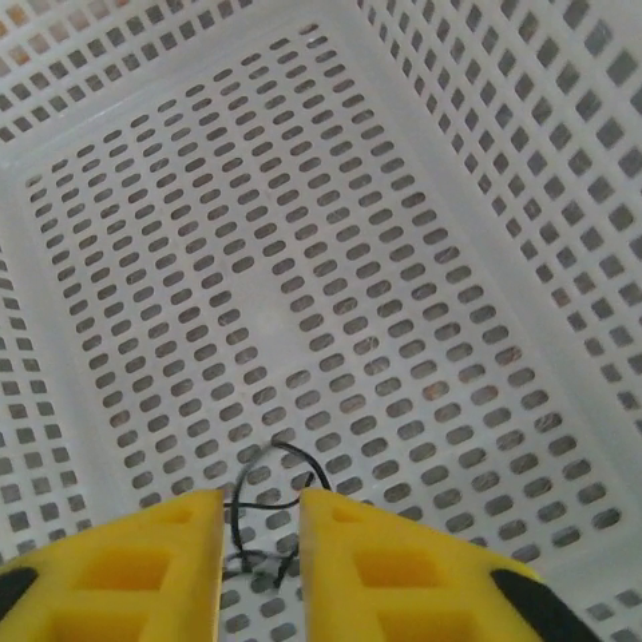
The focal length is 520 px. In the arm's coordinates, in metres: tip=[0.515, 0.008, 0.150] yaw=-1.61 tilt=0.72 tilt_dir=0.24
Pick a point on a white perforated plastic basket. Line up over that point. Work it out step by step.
White perforated plastic basket: pixel (147, 237)
Where the gripper would land: (334, 474)
Offset right in the image ~ -0.084 m
Offset up in the image ~ 0.107 m
Image right, in the arm's axes = (cos(yaw), sin(yaw)) = (cos(-1.61), sin(-1.61)) = (-0.039, -0.999)
Image up, in the arm's axes = (-sin(yaw), cos(yaw)) = (0.999, -0.039)
Move = offset right * image right + offset up * image up = -0.084 * (-0.039, -0.999) + 0.107 * (0.999, -0.039) = (0.110, 0.080) m
New position = tip + move = (0.515, 0.008) + (0.110, 0.080) = (0.625, 0.088) m
Length of the move = sqrt(0.110**2 + 0.080**2) = 0.136 m
Lined up before moving (within 0.02 m)? 0.136 >= 0.02, so no
